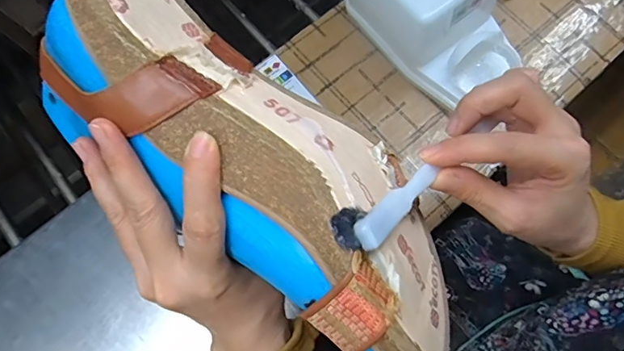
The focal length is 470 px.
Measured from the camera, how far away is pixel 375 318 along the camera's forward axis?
0.21 meters

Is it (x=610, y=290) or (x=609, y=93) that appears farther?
(x=609, y=93)

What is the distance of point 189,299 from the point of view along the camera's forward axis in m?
0.25

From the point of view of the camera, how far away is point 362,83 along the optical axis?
460 millimetres

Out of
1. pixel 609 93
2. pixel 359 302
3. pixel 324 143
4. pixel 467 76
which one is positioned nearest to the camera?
pixel 359 302

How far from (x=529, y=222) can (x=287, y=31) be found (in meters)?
0.66

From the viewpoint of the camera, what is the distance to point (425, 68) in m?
0.42

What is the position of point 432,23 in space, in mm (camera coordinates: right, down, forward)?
(95, -120, 358)

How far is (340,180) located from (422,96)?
25.6 centimetres

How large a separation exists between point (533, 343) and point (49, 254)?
0.41m

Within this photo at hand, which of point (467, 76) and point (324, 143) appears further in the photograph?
point (467, 76)

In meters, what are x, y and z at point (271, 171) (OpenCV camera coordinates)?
(-0.017, -0.002, 0.217)

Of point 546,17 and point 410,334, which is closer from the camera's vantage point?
point 410,334

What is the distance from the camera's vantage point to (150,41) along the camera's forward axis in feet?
0.75

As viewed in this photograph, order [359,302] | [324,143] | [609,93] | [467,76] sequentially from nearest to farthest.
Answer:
[359,302] < [324,143] < [467,76] < [609,93]

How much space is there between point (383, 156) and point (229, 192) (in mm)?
87

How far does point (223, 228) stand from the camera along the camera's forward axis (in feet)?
0.73

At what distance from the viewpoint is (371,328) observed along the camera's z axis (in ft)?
0.68

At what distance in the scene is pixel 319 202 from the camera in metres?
0.21

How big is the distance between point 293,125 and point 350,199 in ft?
0.16

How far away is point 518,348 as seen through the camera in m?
0.25

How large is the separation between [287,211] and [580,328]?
6.43 inches

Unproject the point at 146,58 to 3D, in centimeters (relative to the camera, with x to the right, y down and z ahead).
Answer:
(-7.5, -5.4, 22.4)
